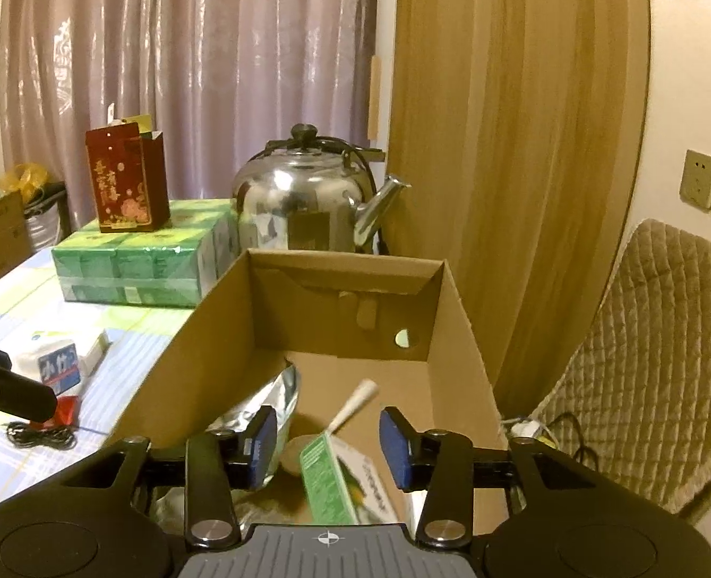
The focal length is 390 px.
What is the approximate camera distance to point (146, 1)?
1070 millimetres

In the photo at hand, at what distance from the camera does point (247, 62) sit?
127.9 cm

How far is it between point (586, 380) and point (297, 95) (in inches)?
50.28

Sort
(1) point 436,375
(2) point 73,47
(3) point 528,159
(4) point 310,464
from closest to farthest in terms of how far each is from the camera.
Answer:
1. (4) point 310,464
2. (1) point 436,375
3. (3) point 528,159
4. (2) point 73,47

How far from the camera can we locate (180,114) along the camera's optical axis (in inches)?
52.80

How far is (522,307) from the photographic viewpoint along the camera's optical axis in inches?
30.04

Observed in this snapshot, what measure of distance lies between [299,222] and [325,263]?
0.528 feet

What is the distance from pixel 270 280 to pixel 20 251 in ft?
4.525

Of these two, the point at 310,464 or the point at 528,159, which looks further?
the point at 528,159

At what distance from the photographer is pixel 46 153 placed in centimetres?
136.9

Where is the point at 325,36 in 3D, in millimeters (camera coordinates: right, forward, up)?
(-88, 1217, 908)

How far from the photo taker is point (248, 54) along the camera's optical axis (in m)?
1.264

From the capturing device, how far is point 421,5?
0.516 m

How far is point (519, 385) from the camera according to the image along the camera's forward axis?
0.862m

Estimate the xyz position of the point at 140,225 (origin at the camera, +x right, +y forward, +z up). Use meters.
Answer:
(-0.318, 0.529, 0.101)

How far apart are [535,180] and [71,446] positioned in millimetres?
775

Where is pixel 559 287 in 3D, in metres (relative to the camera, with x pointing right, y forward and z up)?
(0.418, 0.740, 0.009)

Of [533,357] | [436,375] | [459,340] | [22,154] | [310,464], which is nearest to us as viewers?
[310,464]

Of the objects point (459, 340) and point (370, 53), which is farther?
point (370, 53)

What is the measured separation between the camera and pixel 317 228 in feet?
1.784

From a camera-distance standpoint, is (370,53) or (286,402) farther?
(370,53)

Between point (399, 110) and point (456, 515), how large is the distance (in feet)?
2.092

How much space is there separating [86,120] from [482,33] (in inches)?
62.37
